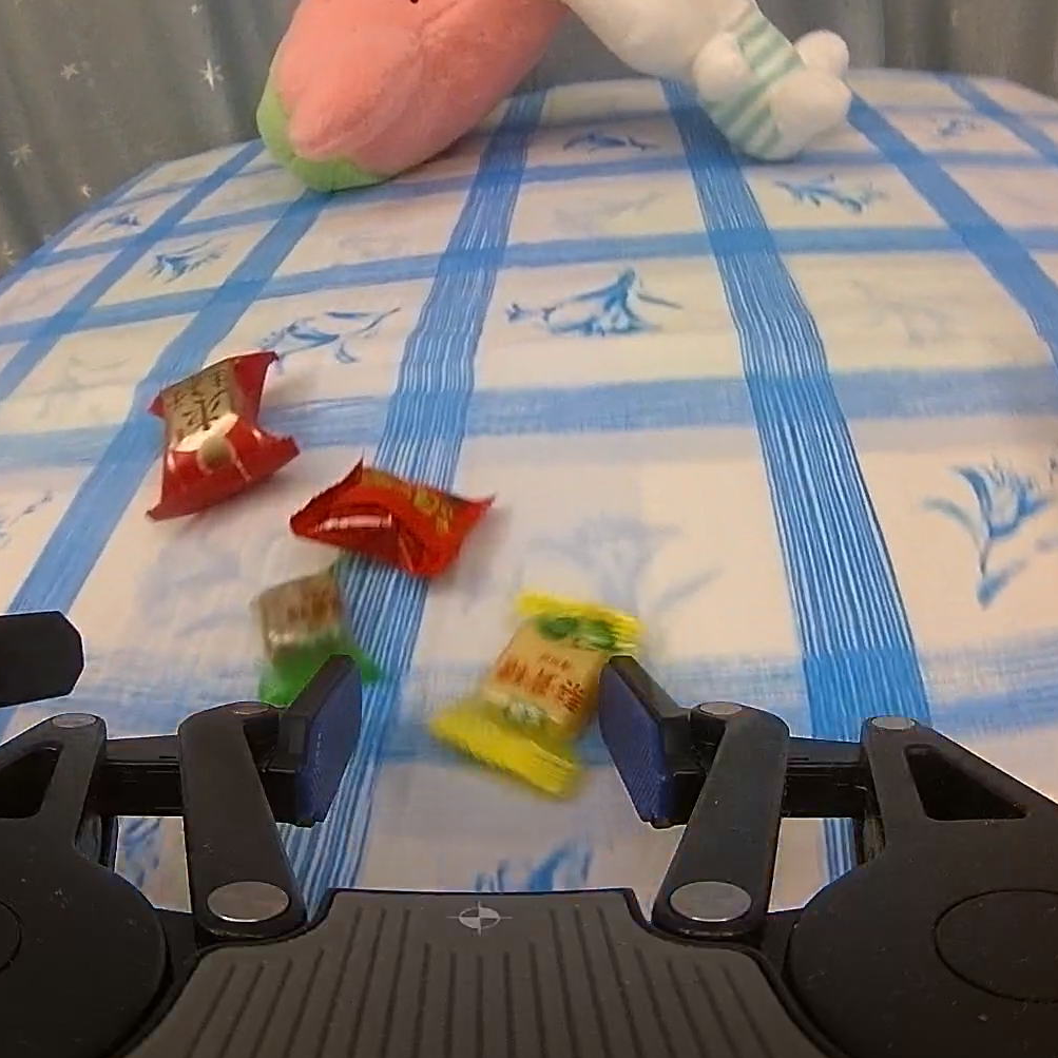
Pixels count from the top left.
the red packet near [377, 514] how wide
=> 2.3 cm
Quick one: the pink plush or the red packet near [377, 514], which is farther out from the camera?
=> the pink plush
